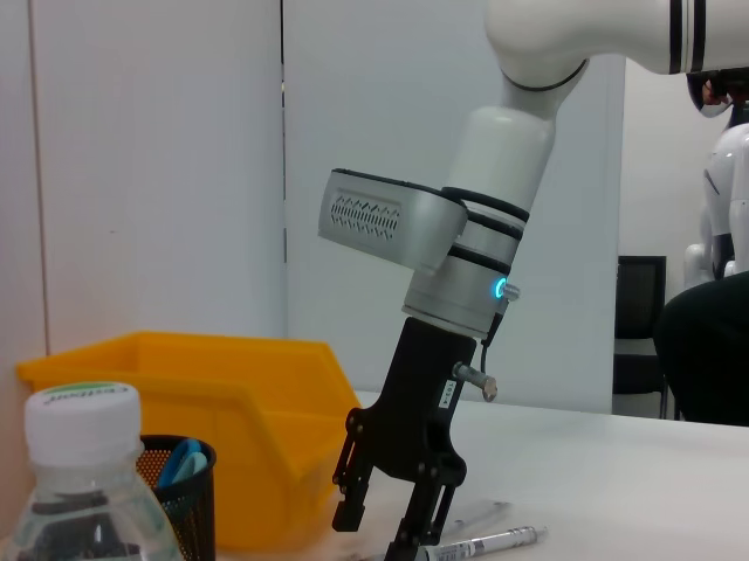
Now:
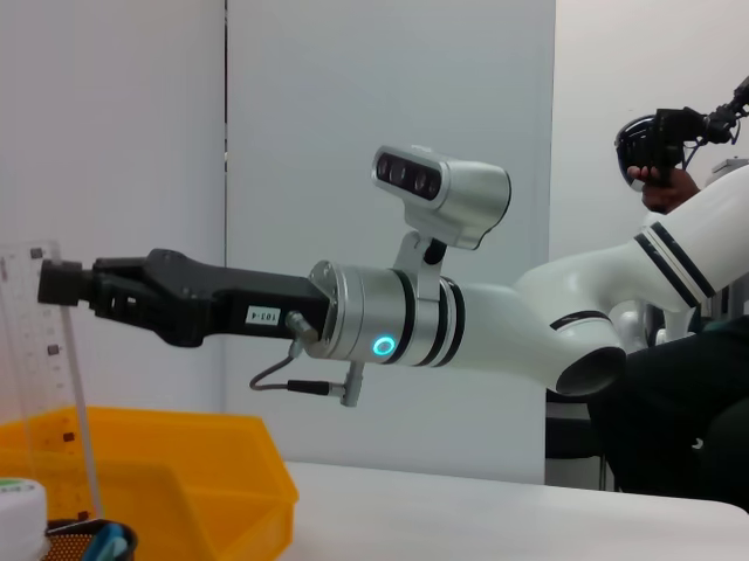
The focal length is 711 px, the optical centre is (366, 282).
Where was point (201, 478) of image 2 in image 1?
[271, 401]
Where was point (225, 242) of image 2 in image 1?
[284, 172]
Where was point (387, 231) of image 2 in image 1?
[449, 158]
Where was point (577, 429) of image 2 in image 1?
[637, 363]
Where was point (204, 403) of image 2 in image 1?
[267, 332]
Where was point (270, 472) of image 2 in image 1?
[338, 396]
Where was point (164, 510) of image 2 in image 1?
[239, 427]
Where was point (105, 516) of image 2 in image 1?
[182, 432]
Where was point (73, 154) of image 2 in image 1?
[135, 81]
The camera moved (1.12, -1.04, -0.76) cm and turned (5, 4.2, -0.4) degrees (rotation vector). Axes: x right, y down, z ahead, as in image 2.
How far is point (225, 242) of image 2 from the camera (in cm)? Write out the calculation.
Match in image 1: (284, 172)
Lens distortion: small
Corrected for the turn = (284, 172) rotated by (-5, -4.2, 0.4) degrees = (232, 233)
Parallax in y = 233 - 242 = -9 px, too small to triangulate
Estimated depth ~ 90.9 cm
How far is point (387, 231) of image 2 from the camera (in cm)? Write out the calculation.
Match in image 1: (449, 158)
Lens distortion: small
Corrected for the turn = (449, 158) rotated by (-5, -4.2, 0.4) degrees = (396, 222)
Parallax in x = 396 - 387 = 9 px, too small to triangulate
Estimated depth ~ 85.7 cm
